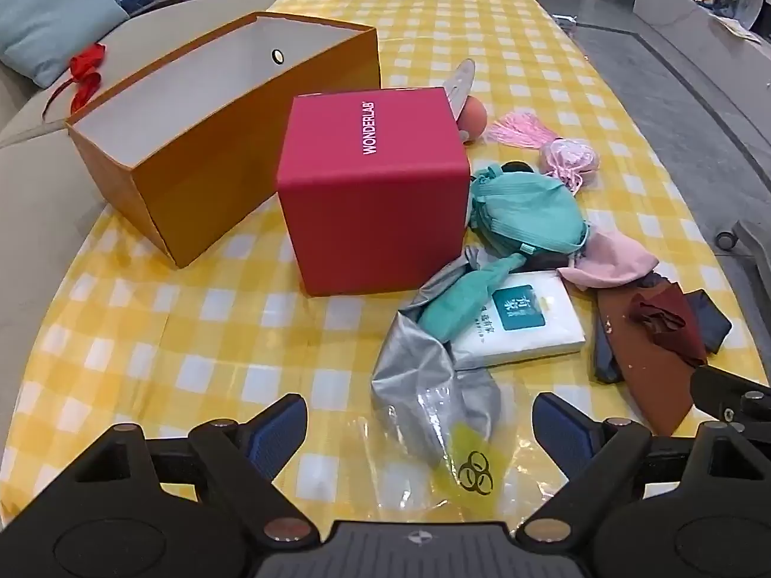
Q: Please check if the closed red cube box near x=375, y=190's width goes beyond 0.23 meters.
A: no
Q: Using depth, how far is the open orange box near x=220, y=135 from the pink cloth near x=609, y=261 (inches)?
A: 13.2 inches
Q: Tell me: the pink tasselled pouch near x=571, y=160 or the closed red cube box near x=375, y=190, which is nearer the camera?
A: the closed red cube box
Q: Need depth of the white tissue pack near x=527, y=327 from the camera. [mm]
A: 310 millimeters
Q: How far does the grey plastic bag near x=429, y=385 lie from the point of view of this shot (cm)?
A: 26.7 centimeters
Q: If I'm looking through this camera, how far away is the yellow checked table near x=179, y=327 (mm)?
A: 328 millimeters
